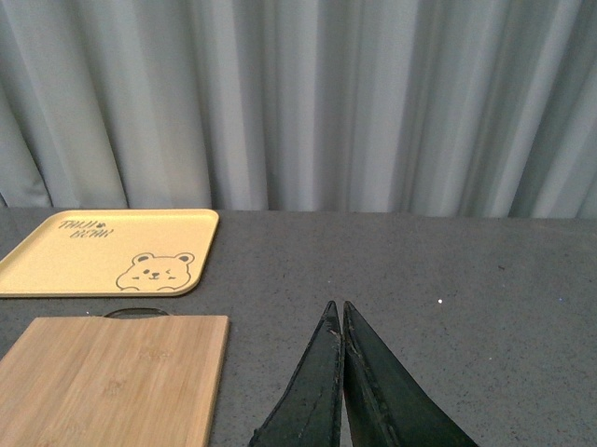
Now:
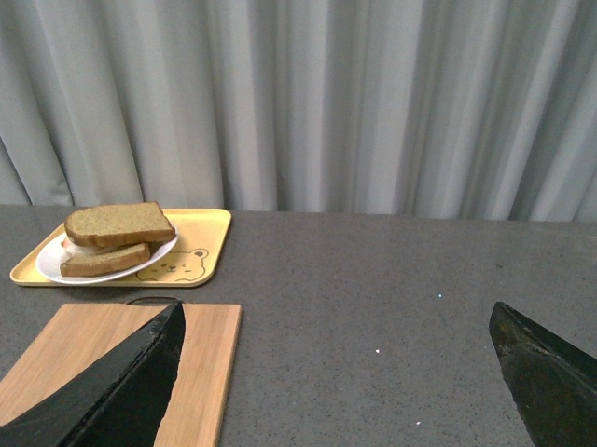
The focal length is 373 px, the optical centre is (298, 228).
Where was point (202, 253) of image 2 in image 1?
[188, 258]
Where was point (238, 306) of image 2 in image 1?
[225, 318]
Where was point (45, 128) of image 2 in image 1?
[17, 125]
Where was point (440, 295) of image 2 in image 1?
[441, 301]
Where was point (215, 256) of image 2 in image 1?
[201, 261]
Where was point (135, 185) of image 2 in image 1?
[117, 185]
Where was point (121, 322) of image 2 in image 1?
[98, 338]
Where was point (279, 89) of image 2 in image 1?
[268, 82]
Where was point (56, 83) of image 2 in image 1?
[26, 76]
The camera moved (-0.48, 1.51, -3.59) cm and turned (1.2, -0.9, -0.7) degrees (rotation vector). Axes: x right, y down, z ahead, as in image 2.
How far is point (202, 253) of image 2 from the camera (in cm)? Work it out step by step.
Match in image 1: (188, 258)
Lens distortion: small
Corrected for the turn = (188, 258) rotated by (-1.2, 0.9, 0.7) degrees = (194, 264)
Parallax in y = 264 - 253 = 11 px
Pixels from centre = 264 - 228 = 36 px
Depth = (focal length · move down - pixels from centre · move ahead) / parallax = (373 · 1.51 - 36 · (-3.59)) / 11 = (563.23 - (-129.24)) / 11 = 692.47 / 11 = 63.0 cm
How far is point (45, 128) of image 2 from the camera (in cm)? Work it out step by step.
Match in image 1: (17, 125)
Lens distortion: small
Corrected for the turn = (17, 125) rotated by (-1.2, 0.9, 0.7) degrees = (29, 131)
Parallax in x = 29 - 45 = -16 px
Pixels from centre = 29 - 298 = -269 px
Depth = (focal length · move right - pixels from centre · move ahead) / parallax = (373 · (-0.48) - (-269) · (-3.59)) / (-16) = (-179.04 - 965.71) / (-16) = -1144.75 / (-16) = 71.5 cm
